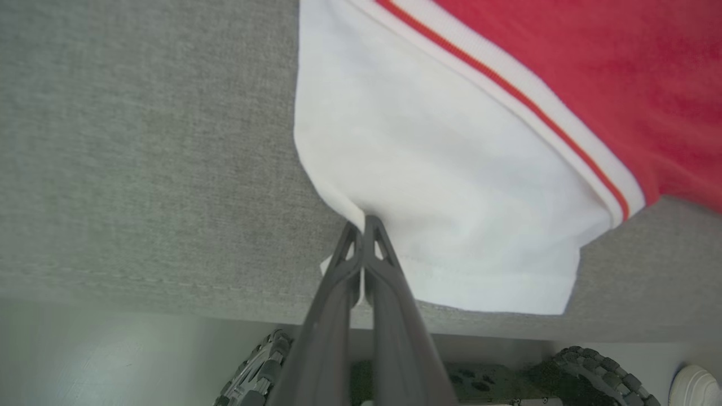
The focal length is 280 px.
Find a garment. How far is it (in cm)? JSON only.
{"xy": [440, 150], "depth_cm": 10.2}
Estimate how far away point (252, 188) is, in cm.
9.4
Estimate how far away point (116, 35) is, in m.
0.077
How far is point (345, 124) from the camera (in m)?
0.095
